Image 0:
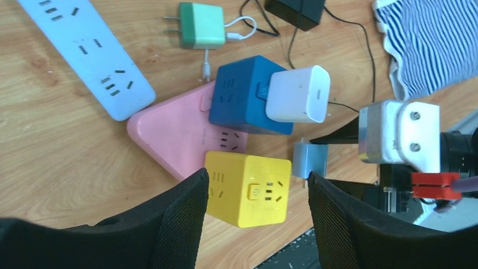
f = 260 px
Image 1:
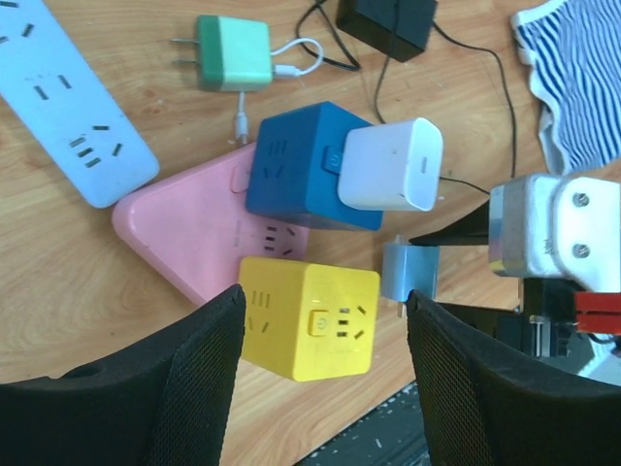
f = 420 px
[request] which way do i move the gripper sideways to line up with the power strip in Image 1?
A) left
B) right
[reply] A)
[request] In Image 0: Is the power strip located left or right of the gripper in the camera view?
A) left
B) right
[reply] A)
